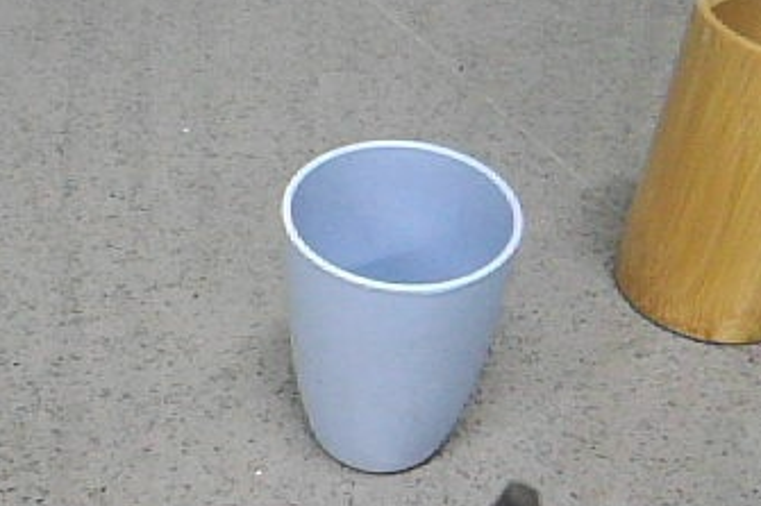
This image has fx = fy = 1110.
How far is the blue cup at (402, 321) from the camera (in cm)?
40.1
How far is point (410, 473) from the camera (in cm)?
42.1
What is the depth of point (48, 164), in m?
0.556
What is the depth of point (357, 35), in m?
0.655
